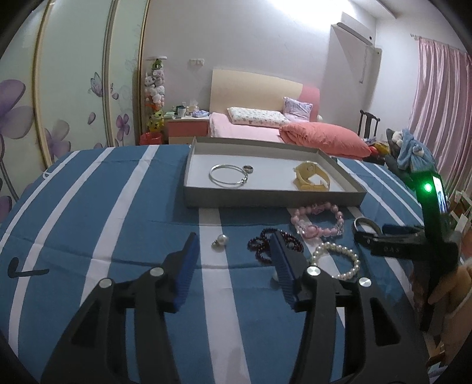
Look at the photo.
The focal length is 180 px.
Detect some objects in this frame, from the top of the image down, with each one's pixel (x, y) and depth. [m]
- white patterned pillow: [241, 116], 1.765 m
- black wooden chair: [369, 117], 1.967 m
- red nightstand: [183, 130], 1.858 m
- pink pillow: [333, 140], 1.192 m
- yellow watch: [305, 170], 0.341 m
- white gray tray: [270, 184], 0.326 m
- pink bead bracelet: [310, 231], 0.223 m
- pearl earring: [222, 240], 0.201 m
- dark red bead bracelet: [260, 245], 0.206 m
- white pearl bracelet: [328, 246], 0.209 m

